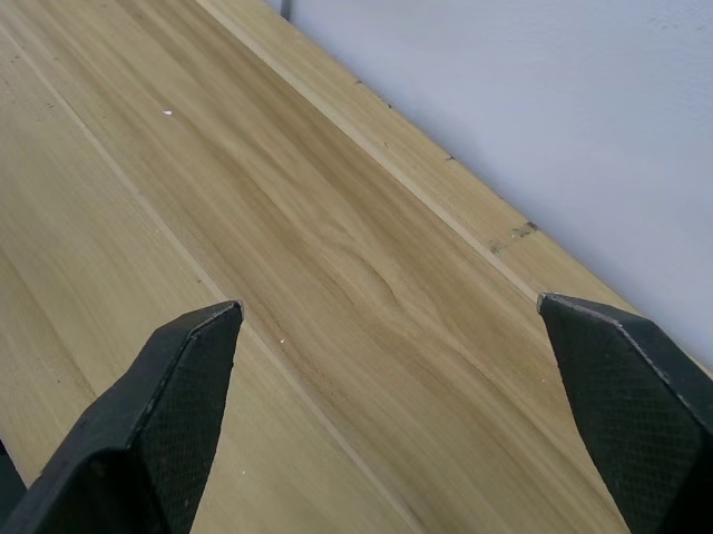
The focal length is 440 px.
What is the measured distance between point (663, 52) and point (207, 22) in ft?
1.084

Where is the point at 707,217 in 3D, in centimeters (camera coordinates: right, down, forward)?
(21.0, -2.8, 25.6)

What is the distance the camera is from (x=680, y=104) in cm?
24.1

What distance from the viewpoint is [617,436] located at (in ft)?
0.235

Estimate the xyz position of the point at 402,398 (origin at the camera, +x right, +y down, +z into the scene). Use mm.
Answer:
(22, 65, 208)

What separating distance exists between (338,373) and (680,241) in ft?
0.768

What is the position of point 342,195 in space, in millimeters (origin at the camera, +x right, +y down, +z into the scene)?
(-9, -45, 281)

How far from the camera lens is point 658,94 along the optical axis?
0.246 m

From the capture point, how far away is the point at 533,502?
0.191 m

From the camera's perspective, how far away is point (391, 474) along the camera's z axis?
18.4cm

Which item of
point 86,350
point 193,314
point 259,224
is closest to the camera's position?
point 193,314

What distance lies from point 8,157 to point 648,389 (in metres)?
0.316

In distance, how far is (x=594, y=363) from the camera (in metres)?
0.079

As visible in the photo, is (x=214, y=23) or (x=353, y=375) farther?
(x=214, y=23)

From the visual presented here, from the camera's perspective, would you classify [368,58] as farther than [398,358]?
Yes

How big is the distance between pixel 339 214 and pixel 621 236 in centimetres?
19.5

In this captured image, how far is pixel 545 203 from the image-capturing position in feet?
1.058

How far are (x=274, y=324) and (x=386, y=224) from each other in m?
0.100

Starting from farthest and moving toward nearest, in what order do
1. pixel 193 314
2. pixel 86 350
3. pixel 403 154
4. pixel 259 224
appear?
1. pixel 403 154
2. pixel 259 224
3. pixel 86 350
4. pixel 193 314

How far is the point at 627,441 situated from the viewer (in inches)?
2.72

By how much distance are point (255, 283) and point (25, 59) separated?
0.240m

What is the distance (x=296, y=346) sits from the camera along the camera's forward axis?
0.211 meters

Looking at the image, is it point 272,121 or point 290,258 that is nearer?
point 290,258
